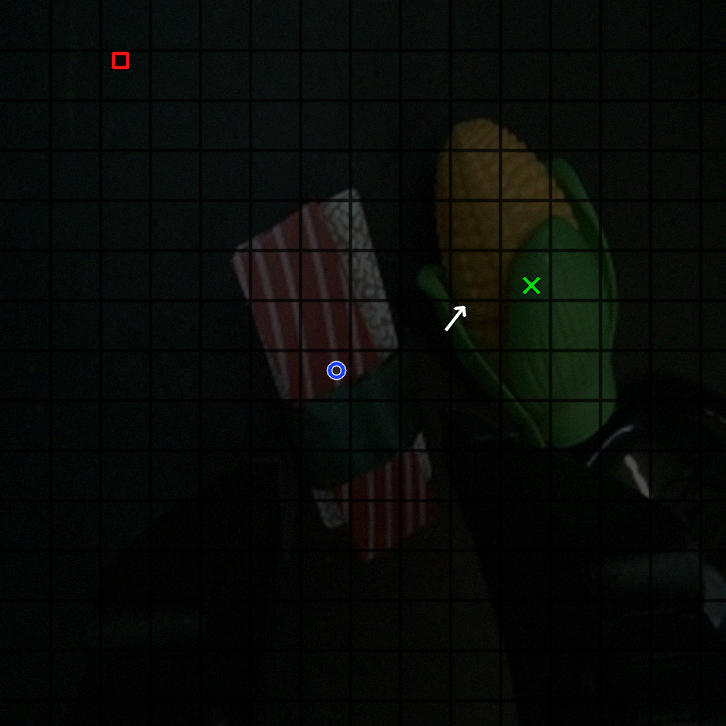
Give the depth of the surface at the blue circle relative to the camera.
11.7 cm.
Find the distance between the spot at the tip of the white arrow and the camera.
13.0 cm.
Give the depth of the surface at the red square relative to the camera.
12.0 cm.
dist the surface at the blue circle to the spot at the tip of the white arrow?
4.1 cm.
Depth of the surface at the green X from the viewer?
11.6 cm.
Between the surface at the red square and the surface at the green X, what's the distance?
12.0 cm.
